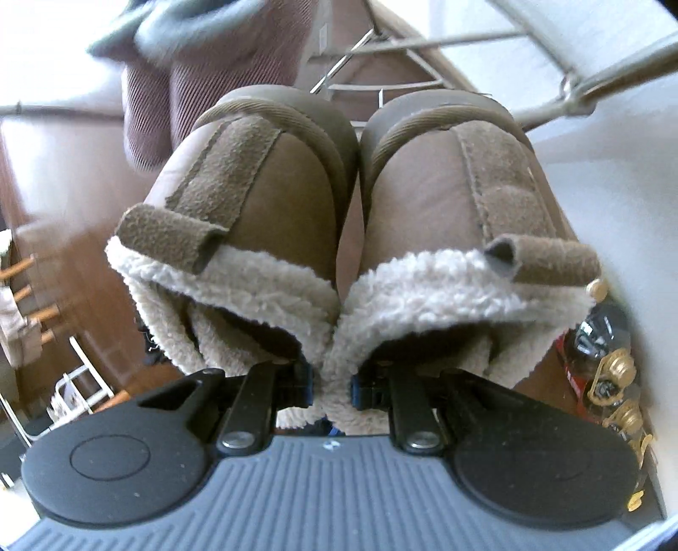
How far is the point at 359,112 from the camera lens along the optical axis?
63.3 centimetres

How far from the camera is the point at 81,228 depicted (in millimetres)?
1042

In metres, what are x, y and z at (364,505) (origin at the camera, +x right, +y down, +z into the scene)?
(0.005, 0.039, 0.041)

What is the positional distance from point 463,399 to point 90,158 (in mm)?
1395

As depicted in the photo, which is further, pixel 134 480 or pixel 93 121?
pixel 93 121

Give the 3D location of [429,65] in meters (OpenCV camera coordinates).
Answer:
(0.205, -0.418, 0.527)

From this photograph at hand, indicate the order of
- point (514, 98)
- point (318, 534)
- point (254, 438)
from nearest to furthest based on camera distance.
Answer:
point (318, 534) < point (254, 438) < point (514, 98)

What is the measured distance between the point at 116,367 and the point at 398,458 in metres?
1.66

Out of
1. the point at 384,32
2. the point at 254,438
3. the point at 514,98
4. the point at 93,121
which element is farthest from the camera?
the point at 93,121

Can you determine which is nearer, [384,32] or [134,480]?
[134,480]

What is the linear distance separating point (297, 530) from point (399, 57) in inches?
29.31

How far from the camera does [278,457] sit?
5.2cm

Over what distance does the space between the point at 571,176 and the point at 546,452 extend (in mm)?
492

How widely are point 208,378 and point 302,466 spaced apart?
0.04 meters

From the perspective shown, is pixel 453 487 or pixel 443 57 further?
pixel 443 57

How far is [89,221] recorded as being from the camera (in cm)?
101.2

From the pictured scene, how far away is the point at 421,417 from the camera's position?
6.2 centimetres

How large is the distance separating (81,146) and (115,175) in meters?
0.32

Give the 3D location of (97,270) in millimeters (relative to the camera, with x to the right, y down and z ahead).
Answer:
(-1002, 13, 1068)

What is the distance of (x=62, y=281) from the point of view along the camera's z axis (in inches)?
48.04

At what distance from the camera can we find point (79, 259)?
110.0cm

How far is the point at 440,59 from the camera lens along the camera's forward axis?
0.49 m

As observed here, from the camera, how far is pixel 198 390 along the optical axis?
73 millimetres
